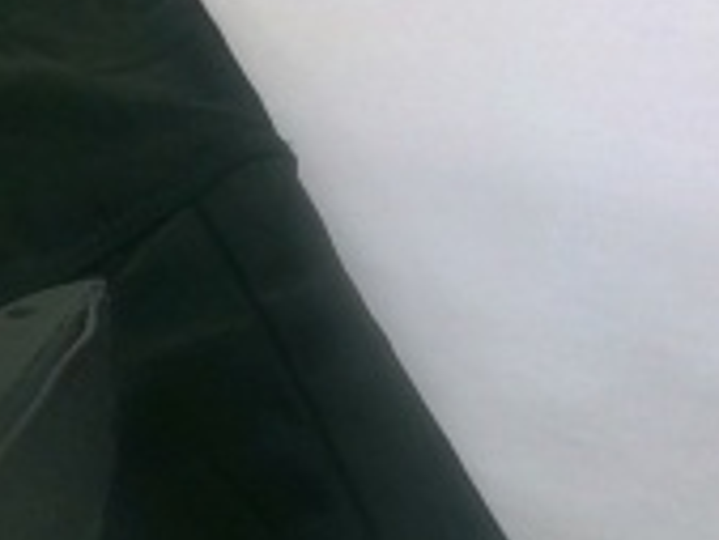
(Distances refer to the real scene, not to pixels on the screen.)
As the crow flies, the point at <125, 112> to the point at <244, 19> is 59 millimetres.
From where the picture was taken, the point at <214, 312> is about 160 millimetres away.
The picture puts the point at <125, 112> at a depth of 180 millimetres.
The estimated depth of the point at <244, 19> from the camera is 228 millimetres.
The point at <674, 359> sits 169 millimetres from the camera.
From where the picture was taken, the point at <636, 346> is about 171 millimetres away.
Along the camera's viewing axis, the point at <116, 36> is 198 millimetres out.
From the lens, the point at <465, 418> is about 164 millimetres away.
